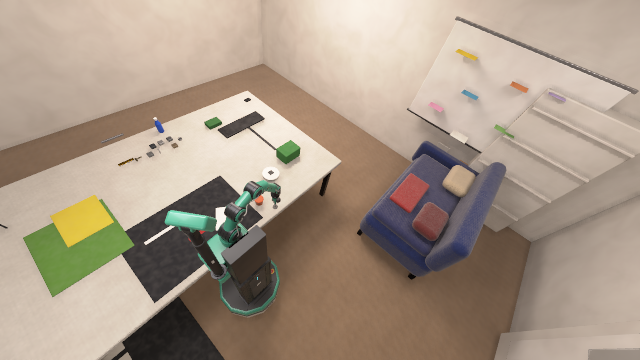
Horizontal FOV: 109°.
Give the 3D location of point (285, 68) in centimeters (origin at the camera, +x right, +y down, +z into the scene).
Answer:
(-70.7, -228.6, 470.6)

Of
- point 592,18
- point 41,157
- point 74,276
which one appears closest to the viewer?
point 74,276

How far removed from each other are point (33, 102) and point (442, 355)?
5.483 metres

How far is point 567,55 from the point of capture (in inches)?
84.12

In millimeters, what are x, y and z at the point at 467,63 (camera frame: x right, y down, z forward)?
(1603, -1266, 2495)

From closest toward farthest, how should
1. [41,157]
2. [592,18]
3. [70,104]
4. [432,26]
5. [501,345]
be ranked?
[592,18]
[501,345]
[432,26]
[41,157]
[70,104]

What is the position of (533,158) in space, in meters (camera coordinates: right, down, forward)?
(2.344, -0.236, 2.521)

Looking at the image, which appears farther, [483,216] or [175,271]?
[483,216]

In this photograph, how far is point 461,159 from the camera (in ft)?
10.878

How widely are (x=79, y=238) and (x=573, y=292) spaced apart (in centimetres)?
431.4

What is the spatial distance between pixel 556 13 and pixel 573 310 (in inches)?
105.04

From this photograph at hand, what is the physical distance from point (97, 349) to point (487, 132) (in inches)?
154.98

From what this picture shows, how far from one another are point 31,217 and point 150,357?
146.3 cm

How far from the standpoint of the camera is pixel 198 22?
364.2 centimetres

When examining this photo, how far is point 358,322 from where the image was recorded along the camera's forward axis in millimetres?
2343

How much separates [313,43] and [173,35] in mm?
2167

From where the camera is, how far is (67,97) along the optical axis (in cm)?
302.7

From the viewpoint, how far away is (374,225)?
8.366ft

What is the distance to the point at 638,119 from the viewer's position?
6.770 ft

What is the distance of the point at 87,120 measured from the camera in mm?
3337

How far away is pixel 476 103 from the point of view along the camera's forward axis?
8.662 feet

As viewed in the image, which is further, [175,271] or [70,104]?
[70,104]

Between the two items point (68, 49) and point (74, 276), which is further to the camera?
point (68, 49)
